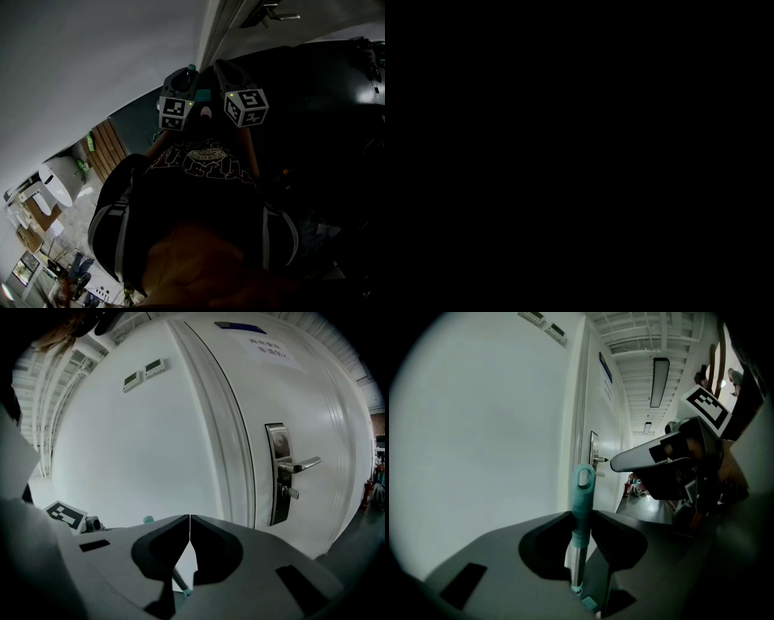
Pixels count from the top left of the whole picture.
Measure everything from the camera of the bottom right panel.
[request] From where this photo was taken, how far away is the spot at pixel x=632, y=422 in mm? Use a full sentence.
[reply] The depth at the spot at pixel x=632, y=422 is 3037mm.
[request] From where this photo was taken, how far away is the spot at pixel x=579, y=531 in mm? Use a full sentence.
[reply] The depth at the spot at pixel x=579, y=531 is 96mm.
[request] From where this photo was taken, how far away is the spot at pixel x=631, y=498 in mm? Use a full sentence.
[reply] The depth at the spot at pixel x=631, y=498 is 2221mm.
[request] From where this photo was taken, how far away is the spot at pixel x=517, y=431 in mm? Use a full sentence.
[reply] The depth at the spot at pixel x=517, y=431 is 147mm.
[request] From where this photo was taken, how far away is the spot at pixel x=559, y=424 in mm? Use a full sentence.
[reply] The depth at the spot at pixel x=559, y=424 is 235mm.
[request] From where this photo was taken, how far away is the spot at pixel x=613, y=437 in mm? Use a full sentence.
[reply] The depth at the spot at pixel x=613, y=437 is 732mm.
[request] From where this photo was taken, how far away is the spot at pixel x=598, y=450 in mm? Use a full sentence.
[reply] The camera sees the spot at pixel x=598, y=450 at a depth of 448mm.
